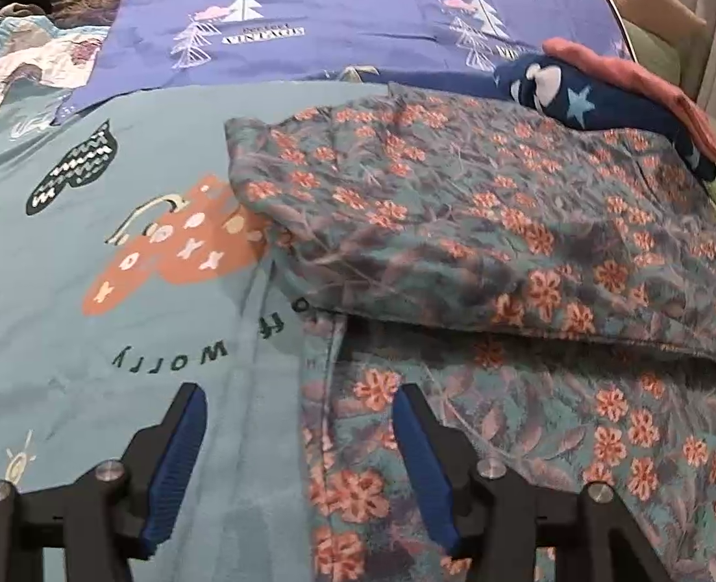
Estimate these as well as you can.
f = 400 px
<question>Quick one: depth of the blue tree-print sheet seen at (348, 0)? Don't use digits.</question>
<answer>Seven hundred thirty-two millimetres</answer>
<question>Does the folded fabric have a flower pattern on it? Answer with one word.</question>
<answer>Yes</answer>
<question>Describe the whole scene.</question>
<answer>A folded teal-grey fabric with orange flowers lies on a pale teal sheet printed with mushroom-like shapes and lettering. Behind them are a blue-purple fabric with tree prints and a rolled navy fabric with a coral one along it. Two dark gripper fingers with blue pads reach in from the bottom.</answer>
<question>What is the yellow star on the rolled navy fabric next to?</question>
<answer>The star on the navy fabric is light blue, not yellow, and it is next to a white printed shape.</answer>
